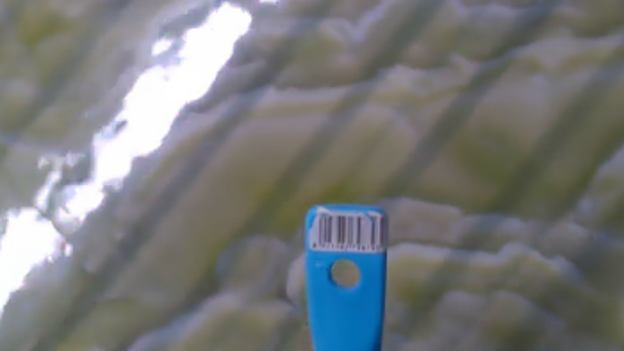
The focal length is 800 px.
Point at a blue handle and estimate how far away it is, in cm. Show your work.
Pixel: (344, 309)
Edge pixels: (309, 319), (382, 319)
Size in the image = 382 − 309 = 73 px
True size ≈ 1.4 cm
Depth = focal length × true size / size in the image = 800 × 1.4 / 73 = 15.3 cm
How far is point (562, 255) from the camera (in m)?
0.332
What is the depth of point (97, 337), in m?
0.360
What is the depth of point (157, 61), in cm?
37.1
